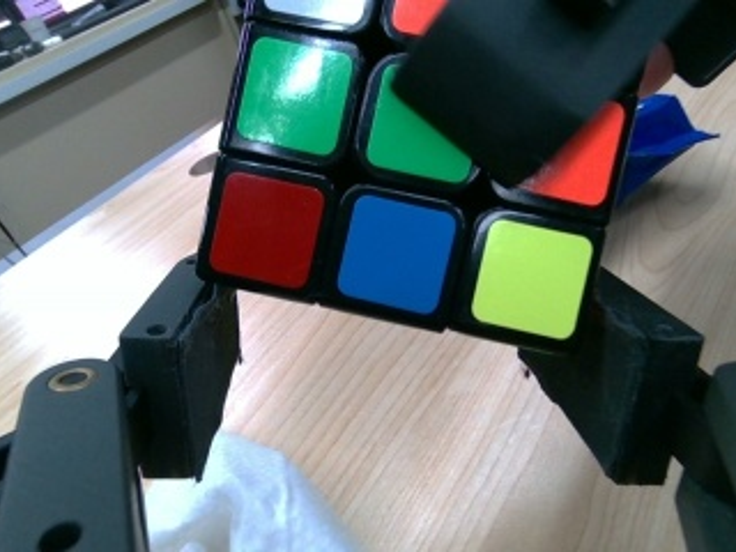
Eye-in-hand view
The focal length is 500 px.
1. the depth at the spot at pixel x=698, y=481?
7.2 cm
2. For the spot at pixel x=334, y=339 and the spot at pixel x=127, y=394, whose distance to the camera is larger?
the spot at pixel x=334, y=339
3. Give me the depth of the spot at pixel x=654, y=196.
25.3 cm
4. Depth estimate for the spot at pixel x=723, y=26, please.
11.0 cm
